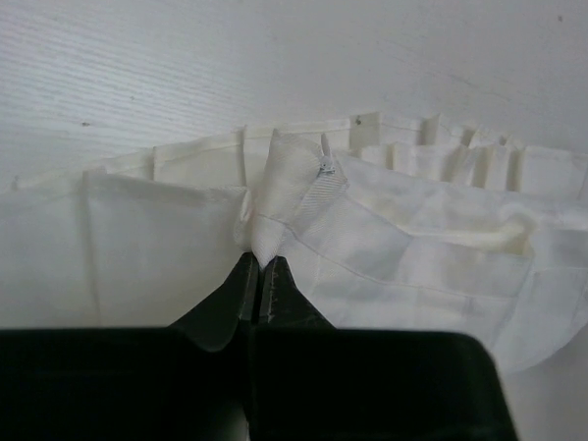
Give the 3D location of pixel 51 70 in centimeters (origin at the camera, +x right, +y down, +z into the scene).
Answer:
(-11.0, -6.8, 16.8)

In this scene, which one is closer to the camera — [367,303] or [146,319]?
[146,319]

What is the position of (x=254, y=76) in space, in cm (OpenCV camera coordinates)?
(-2.3, -8.3, 22.0)

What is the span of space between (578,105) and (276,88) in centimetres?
36.2

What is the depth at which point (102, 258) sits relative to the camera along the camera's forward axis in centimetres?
18.1

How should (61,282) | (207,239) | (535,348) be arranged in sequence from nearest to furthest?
(61,282) → (207,239) → (535,348)

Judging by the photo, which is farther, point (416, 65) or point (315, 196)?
point (416, 65)

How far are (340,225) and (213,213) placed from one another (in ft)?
0.249

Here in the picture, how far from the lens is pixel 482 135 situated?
0.315 metres

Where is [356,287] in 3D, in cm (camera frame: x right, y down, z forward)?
(3.9, 4.1, 23.9)

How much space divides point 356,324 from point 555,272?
199mm

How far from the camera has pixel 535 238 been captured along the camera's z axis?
0.315 meters

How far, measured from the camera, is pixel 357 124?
10.11 inches

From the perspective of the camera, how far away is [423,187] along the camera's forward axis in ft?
0.882

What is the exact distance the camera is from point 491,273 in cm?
29.7

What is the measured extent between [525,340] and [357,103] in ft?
0.819

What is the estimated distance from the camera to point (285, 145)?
0.214 m

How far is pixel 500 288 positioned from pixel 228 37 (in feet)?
0.873

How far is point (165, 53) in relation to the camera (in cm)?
19.4

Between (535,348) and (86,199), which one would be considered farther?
(535,348)

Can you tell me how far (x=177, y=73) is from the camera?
0.197 metres

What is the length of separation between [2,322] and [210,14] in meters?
0.182

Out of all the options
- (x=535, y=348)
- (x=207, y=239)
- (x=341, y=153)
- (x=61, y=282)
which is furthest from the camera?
(x=535, y=348)
